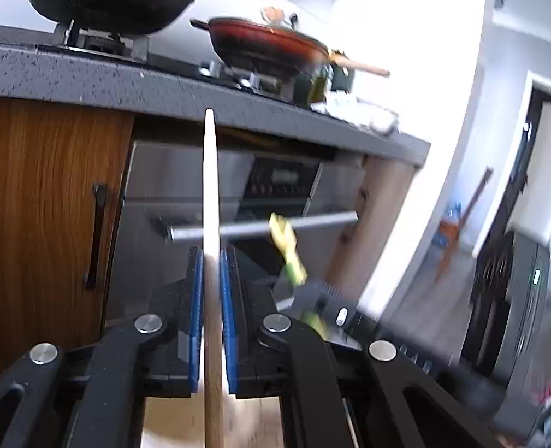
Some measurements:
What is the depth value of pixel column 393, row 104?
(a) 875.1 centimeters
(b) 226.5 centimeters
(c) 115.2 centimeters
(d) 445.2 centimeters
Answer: c
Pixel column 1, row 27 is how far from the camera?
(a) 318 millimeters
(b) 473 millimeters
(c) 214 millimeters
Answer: b
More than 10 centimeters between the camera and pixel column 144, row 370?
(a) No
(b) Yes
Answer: a
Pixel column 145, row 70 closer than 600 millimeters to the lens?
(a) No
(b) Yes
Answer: b
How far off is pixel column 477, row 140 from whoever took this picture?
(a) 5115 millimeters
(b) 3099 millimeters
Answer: b
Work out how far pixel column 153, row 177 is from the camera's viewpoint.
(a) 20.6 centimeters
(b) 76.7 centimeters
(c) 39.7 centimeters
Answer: c
